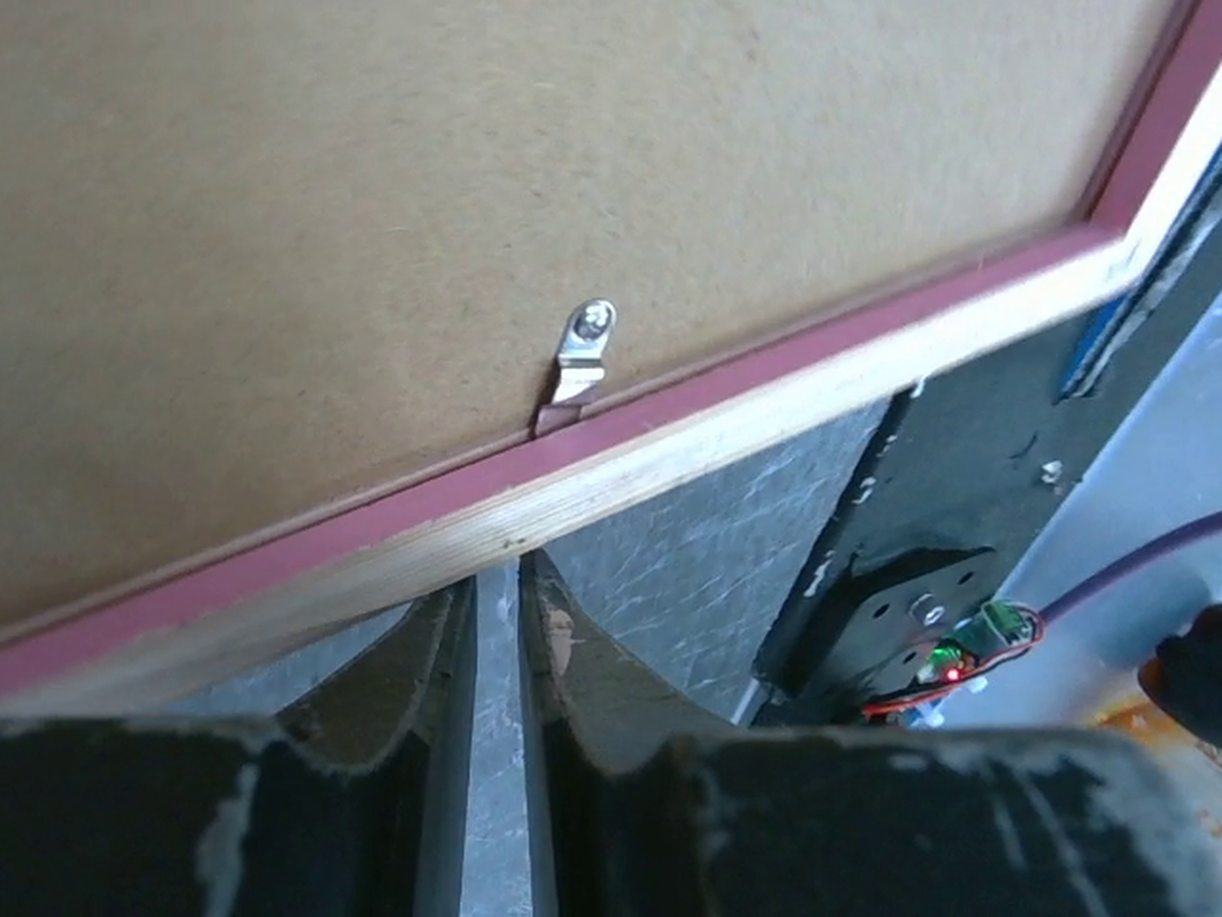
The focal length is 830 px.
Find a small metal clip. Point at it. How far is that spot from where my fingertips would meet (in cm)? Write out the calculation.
Where the fingertips would meet: at (492, 564), depth ≈ 14.9 cm
Small metal clip: at (577, 367), depth ≈ 12.8 cm
Ahead = object depth - fingertip depth = 12.8 - 14.9 = -2.1 cm
Right of the fingertips ≈ 1.3 cm
Down from the fingertips ≈ -3.3 cm
Total distance = √(ahead² + right² + down²) = √((-2.1)² + 1.3² + (-3.3)²) = 4.1 cm
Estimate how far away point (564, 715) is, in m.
0.076
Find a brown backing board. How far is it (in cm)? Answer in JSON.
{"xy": [138, 266], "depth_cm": 8.7}
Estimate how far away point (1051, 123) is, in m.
0.139
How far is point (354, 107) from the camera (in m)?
0.088
